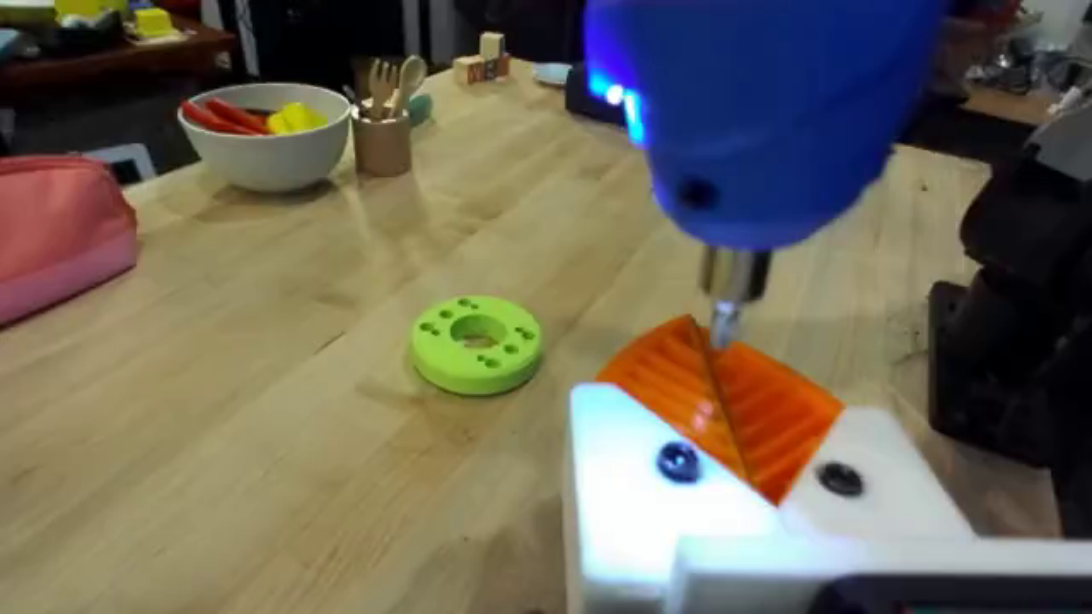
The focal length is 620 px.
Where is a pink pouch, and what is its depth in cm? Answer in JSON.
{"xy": [65, 212], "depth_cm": 43.9}
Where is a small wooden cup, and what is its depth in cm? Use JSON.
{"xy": [381, 137], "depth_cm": 62.4}
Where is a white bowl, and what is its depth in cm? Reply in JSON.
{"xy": [278, 162], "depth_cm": 55.5}
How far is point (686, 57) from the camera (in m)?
0.076
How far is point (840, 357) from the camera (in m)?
0.462
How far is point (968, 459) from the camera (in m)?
0.389
